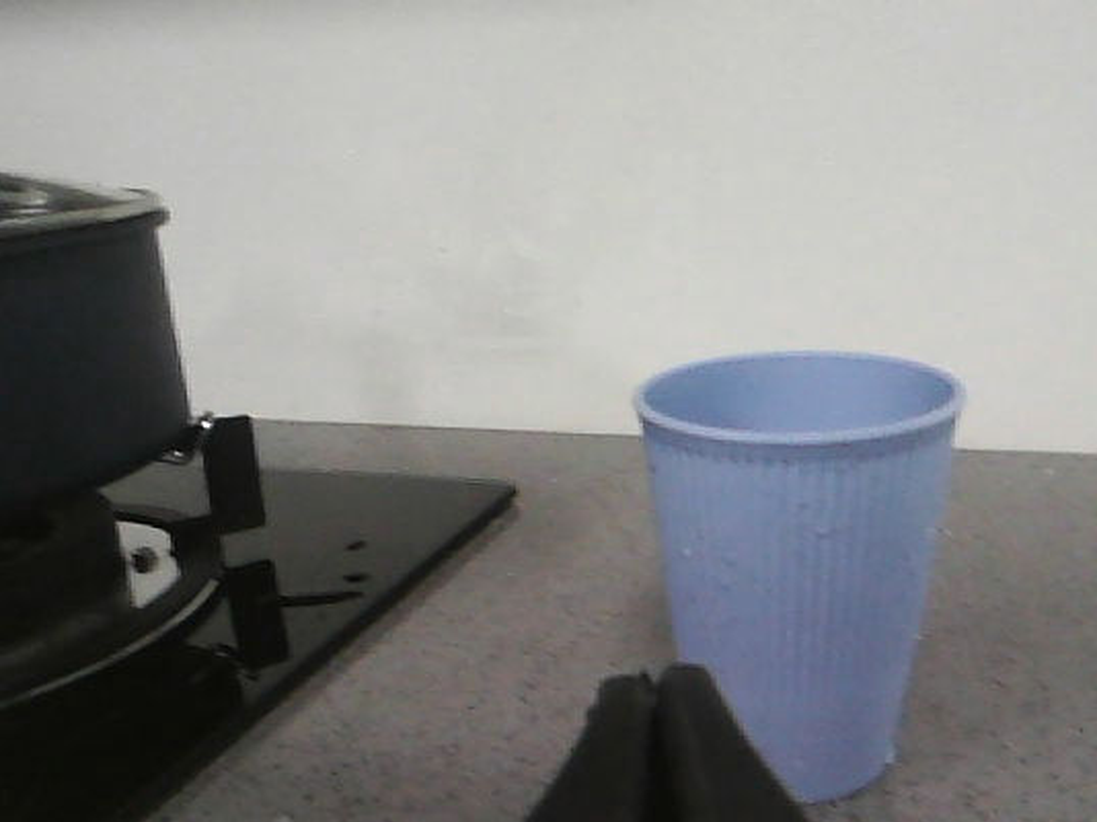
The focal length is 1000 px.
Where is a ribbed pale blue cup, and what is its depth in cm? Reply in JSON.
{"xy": [800, 463], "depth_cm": 21.5}
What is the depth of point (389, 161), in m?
0.573
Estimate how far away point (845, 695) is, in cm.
24.3
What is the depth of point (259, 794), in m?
0.282
